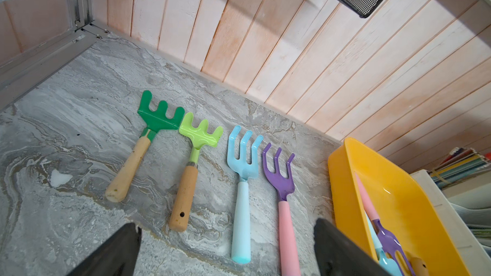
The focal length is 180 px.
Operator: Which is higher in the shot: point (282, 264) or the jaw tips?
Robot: The jaw tips.
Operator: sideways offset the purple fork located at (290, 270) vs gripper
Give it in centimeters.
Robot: 8.8 right
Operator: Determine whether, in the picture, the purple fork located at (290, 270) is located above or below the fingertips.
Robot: Below.
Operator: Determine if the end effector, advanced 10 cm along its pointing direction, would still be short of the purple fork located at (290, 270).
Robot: No.
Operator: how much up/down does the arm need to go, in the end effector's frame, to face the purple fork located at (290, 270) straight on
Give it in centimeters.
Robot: 18.7 down
